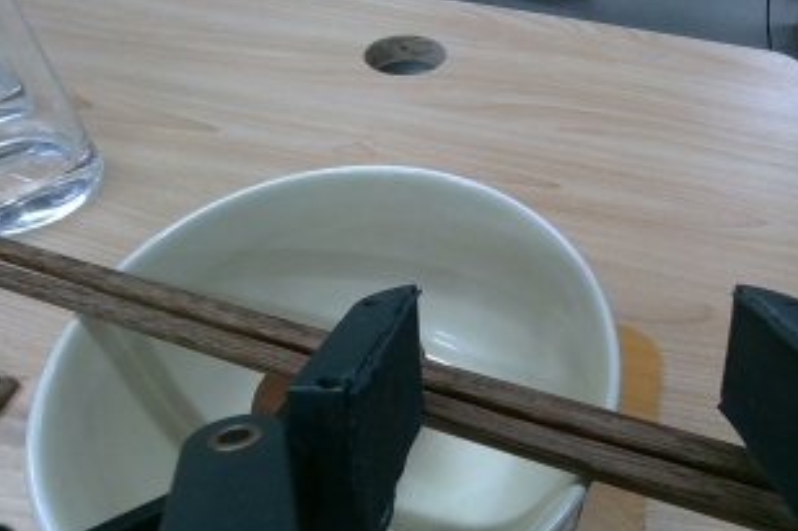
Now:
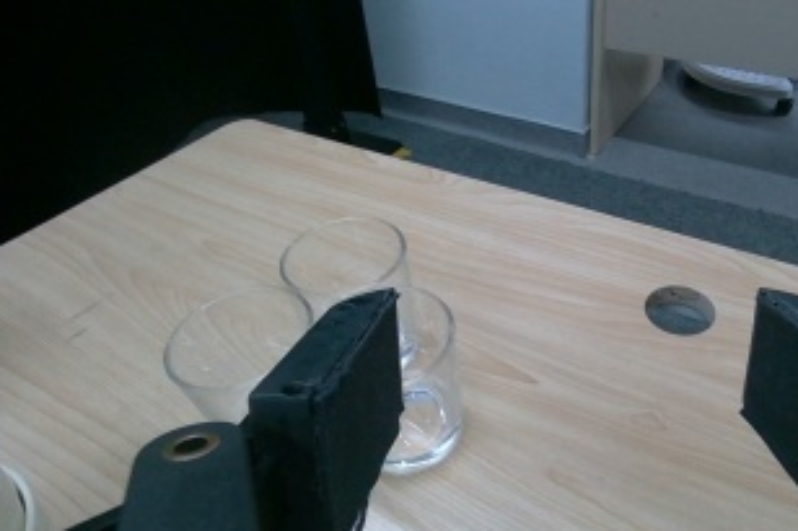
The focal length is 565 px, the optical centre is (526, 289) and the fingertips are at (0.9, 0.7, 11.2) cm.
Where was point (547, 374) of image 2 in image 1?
[232, 121]
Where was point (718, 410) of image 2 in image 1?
[441, 132]
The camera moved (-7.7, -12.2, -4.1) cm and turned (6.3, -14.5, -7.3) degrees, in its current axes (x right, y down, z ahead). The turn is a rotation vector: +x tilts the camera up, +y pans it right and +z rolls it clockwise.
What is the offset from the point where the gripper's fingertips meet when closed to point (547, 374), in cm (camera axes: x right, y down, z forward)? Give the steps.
In image 1: (232, 121)
Lens distortion: small
Without the rotation = (232, 121) rotated by (-6.3, 14.5, 7.3) degrees = (417, 175)
Disparity in y = 175 - 374 = -199 px
Pixels from centre = 175 - 289 = -114 px
Depth = (focal length × move down - pixels from centre × move ahead) / disparity = (565 × (-12.2) - (-114) × (-4.1)) / (-199) = (-6893 - 467.4) / (-199) = -7360.4 / (-199) = 37.0 cm
Right of the camera = (x - centre x) × depth / focal length = (547 - 526) × 37.0 / 565 = 1.4 cm
Down from the camera = (y - centre y) × depth / focal length = (374 - 289) × 37.0 / 565 = 5.6 cm
From the fingertips = (right, down, depth) - fingertips = (1.4, 5.6, 37.0) - (0.9, 0.7, 11.2) = (0.5, 4.9, 25.8) cm
If I closed now, would that point be between the fingertips? no
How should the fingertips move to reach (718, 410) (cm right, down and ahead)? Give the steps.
In image 1: (441, 132)
Lens distortion: small
Without the rotation = (441, 132) rotated by (-6.3, 14.5, 7.3) degrees = (601, 197)
Disparity in y = 197 - 410 = -213 px
Pixels from centre = 197 - 289 = -92 px
Depth = (focal length × move down - pixels from centre × move ahead) / disparity = (565 × (-12.2) - (-92) × (-4.1)) / (-213) = (-6893 - 377.2) / (-213) = -7270.2 / (-213) = 34.1 cm
Right of the camera = (x - centre x) × depth / focal length = (718 - 526) × 34.1 / 565 = 11.6 cm
Down from the camera = (y - centre y) × depth / focal length = (410 - 289) × 34.1 / 565 = 7.3 cm
From the fingertips = (right, down, depth) - fingertips = (11.6, 7.3, 34.1) - (0.9, 0.7, 11.2) = (10.7, 6.6, 22.9) cm
If I closed now, would that point be between the fingertips? no
